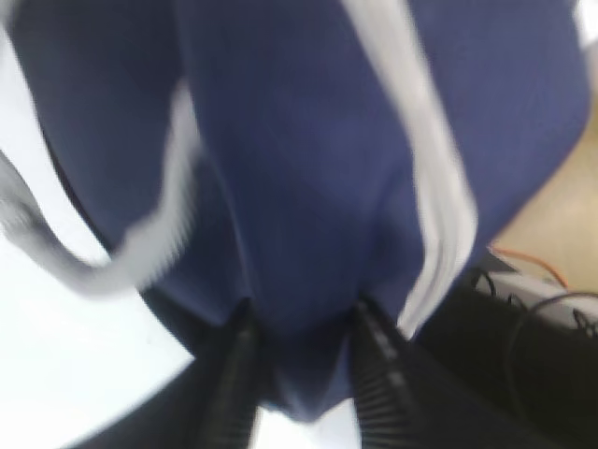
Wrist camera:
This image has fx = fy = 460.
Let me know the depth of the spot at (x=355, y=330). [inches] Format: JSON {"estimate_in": 4}
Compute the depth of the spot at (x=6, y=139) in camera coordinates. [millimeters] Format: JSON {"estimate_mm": 312}
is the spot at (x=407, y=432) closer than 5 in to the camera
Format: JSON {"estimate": true}
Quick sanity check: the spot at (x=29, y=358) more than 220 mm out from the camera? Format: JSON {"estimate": true}
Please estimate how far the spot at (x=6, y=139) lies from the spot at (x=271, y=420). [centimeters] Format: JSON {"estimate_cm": 26}
